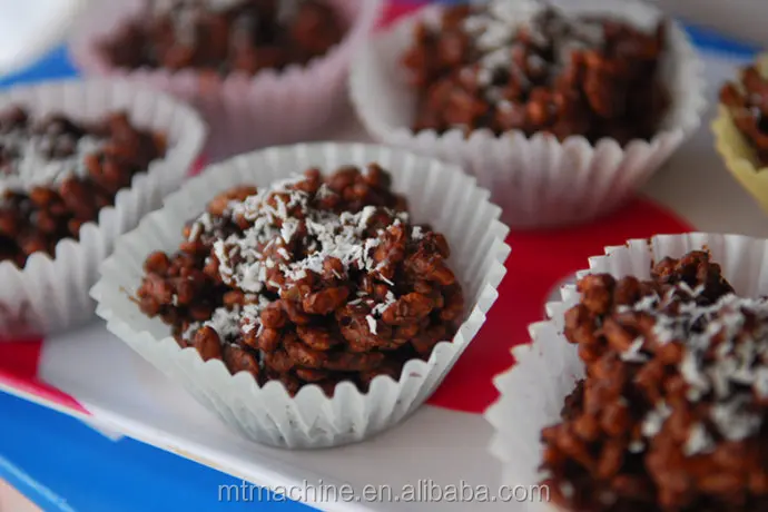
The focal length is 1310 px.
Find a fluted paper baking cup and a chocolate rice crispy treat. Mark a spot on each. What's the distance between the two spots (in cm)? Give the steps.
Fluted paper baking cup: at (309, 404), depth: about 19.8 cm
Chocolate rice crispy treat: at (308, 283), depth: about 20.1 cm
Offset in the image plane: about 1.8 cm
Depth offset = 20.1 - 19.8 = 0.3 cm
Straight-line distance = sqrt(offset in the image plane^2 + depth offset^2) = sqrt(1.8^2 + 0.3^2) = 1.8 cm
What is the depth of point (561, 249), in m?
0.246
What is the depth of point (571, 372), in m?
0.198
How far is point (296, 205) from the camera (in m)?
0.214
